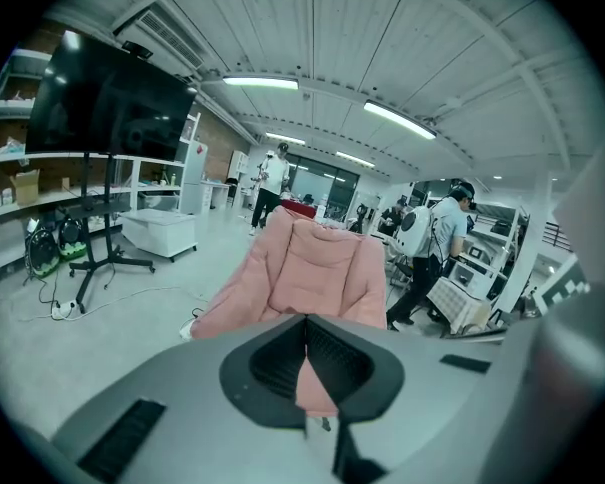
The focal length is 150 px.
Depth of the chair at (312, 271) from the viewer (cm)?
76.5 cm

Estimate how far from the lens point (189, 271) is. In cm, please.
126.0 cm

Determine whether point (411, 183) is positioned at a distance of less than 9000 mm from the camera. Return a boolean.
true

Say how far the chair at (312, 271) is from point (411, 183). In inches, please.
237.5 in

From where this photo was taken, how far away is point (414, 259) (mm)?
1199 mm

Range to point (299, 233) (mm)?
782 mm

